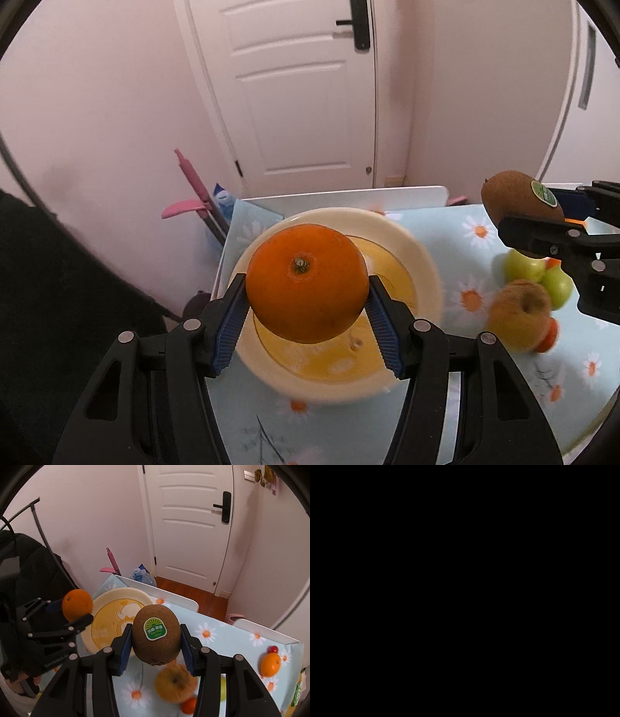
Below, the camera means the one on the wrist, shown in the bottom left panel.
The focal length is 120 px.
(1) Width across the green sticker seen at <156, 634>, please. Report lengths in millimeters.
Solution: 18 mm
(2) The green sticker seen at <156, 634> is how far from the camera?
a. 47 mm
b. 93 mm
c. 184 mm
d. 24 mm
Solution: b
